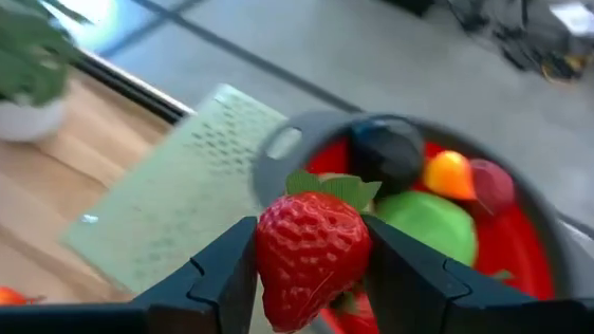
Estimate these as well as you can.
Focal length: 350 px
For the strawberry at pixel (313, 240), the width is 3.1 cm.
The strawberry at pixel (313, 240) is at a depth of 9.0 cm.
